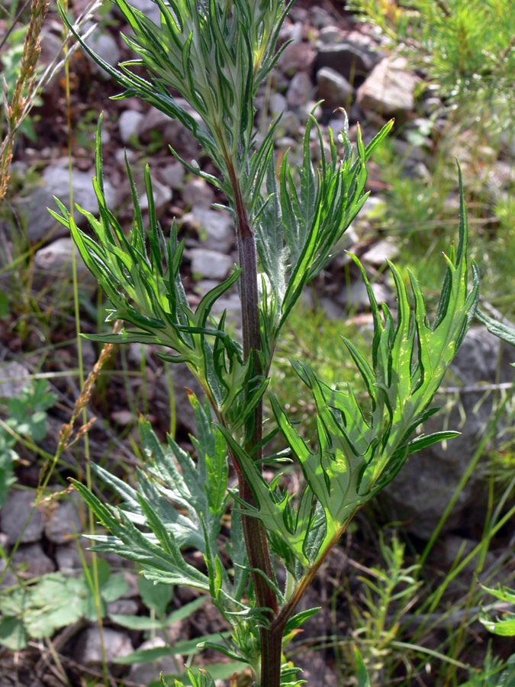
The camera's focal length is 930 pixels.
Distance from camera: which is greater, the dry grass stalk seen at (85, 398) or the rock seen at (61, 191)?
rock
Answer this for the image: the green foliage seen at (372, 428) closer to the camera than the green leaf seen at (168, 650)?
Yes.
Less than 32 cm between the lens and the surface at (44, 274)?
No.
